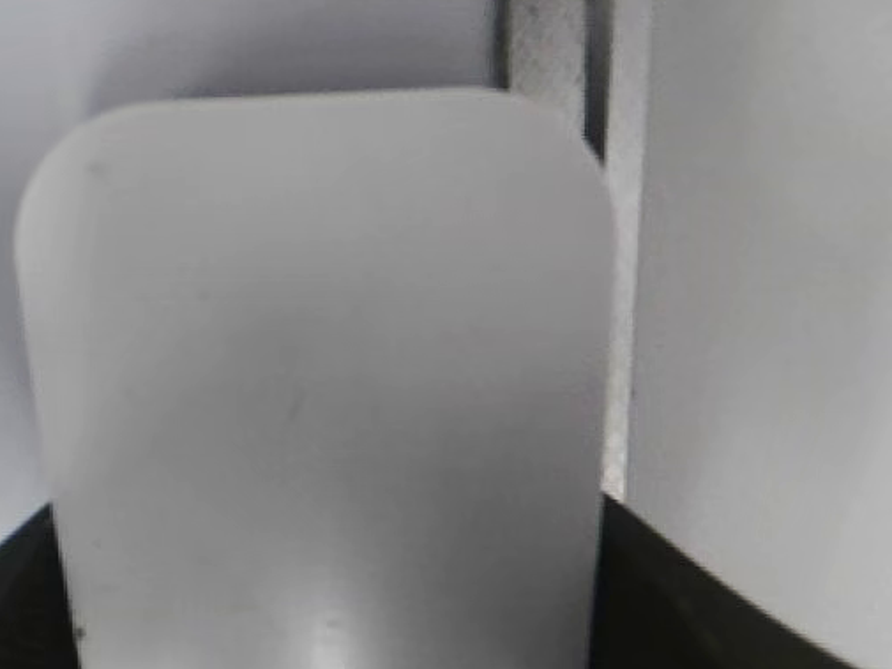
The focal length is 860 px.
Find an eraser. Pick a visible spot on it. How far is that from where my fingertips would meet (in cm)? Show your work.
Where the fingertips would meet: pixel (322, 546), depth: about 12.1 cm
Eraser: pixel (311, 380), depth: about 9.1 cm
Forward = object depth - fingertip depth = 9.1 - 12.1 = -3.0 cm
Right of the fingertips: about -0.1 cm
Down from the fingertips: about -2.4 cm
Distance = sqrt(forward^2 + right^2 + down^2) = sqrt((-3.0)^2 + (-0.1)^2 + (-2.4)^2) = 3.8 cm
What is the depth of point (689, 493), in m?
0.144
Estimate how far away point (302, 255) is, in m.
0.087
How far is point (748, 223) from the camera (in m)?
0.126
